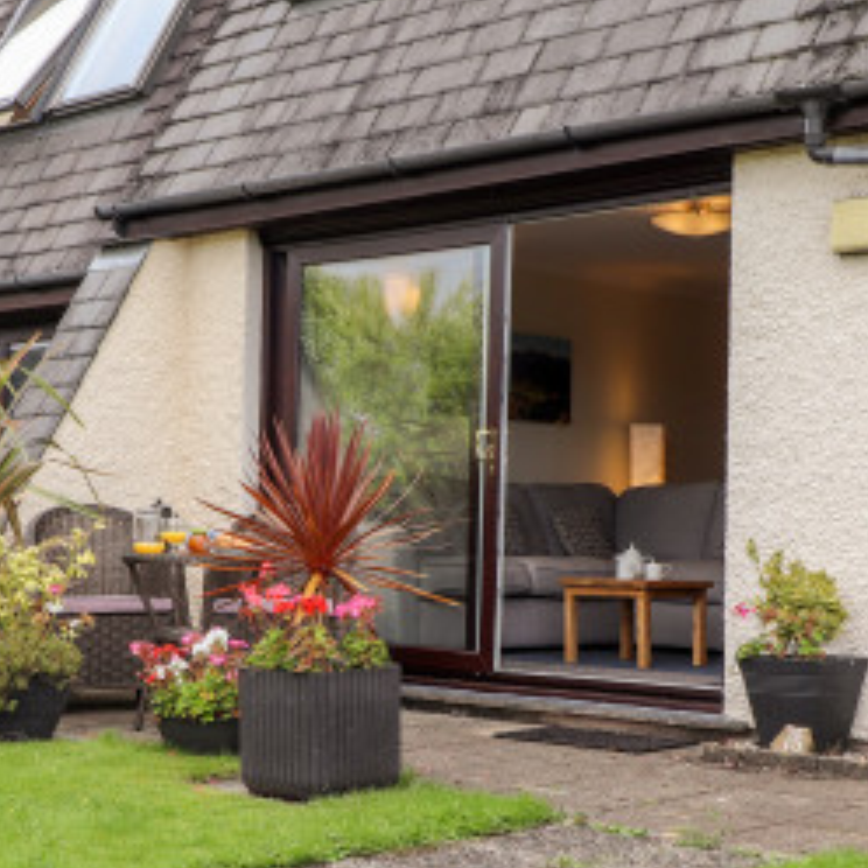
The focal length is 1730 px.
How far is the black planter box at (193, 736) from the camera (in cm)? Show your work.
Edge pixels: (159, 735), (239, 736)
Physical size ≈ 29.5 cm
Size in the image = √((239 − 159)² + (736 − 735)²) = 80 px
Distance from the camera = focal length × physical size ÷ size in the image = 1730 × 29.5 ÷ 80 = 637.9 cm
